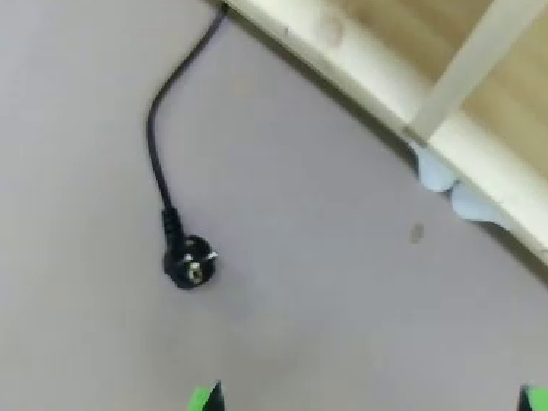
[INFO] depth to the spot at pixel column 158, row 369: 39 cm
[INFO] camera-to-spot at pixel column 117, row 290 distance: 40 cm
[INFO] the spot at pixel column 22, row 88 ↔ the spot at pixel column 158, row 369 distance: 27 cm
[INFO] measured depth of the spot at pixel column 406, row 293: 40 cm
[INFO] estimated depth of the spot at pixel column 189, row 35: 45 cm
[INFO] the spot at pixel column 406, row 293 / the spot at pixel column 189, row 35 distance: 29 cm
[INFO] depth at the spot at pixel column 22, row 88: 44 cm
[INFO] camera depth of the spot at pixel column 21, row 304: 40 cm
